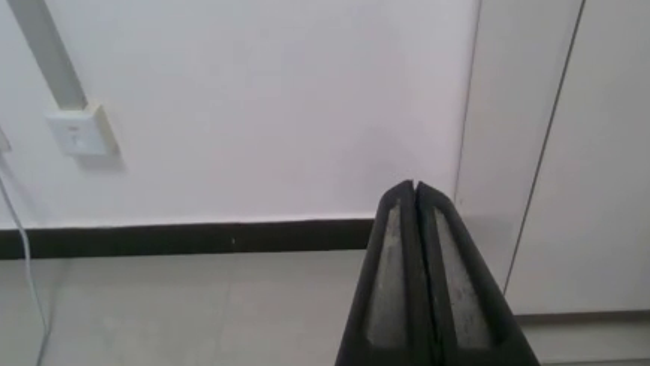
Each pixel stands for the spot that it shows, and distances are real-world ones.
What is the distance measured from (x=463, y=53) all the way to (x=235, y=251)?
37.4cm

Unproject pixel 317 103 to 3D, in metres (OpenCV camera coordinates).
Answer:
(-0.007, -0.085, 0.538)

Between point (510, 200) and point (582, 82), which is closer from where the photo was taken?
point (582, 82)

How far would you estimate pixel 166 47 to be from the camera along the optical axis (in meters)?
0.51

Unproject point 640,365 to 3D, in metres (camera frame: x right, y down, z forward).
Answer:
(0.365, 0.211, 0.511)

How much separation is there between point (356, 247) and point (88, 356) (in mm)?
340

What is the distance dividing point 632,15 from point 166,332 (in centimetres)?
55.2

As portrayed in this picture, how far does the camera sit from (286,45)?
0.51 m

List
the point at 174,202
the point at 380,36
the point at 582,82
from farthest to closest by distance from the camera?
the point at 174,202, the point at 380,36, the point at 582,82

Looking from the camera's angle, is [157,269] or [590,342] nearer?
[590,342]

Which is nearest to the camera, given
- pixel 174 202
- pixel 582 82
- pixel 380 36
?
pixel 582 82

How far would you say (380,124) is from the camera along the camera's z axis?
55.0 centimetres

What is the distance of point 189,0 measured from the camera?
0.48 metres

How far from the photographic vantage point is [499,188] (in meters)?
0.42

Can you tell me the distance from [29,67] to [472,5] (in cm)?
44.6

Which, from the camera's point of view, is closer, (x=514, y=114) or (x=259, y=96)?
(x=514, y=114)

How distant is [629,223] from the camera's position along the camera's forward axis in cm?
38.1

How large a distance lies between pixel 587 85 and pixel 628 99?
0.03 meters

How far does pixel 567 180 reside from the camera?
1.158 ft

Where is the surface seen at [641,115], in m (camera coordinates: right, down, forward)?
(0.221, -0.048, 0.320)

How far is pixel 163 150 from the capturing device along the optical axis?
0.57 m

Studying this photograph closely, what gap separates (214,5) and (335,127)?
172 millimetres

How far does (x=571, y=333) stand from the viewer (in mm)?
528
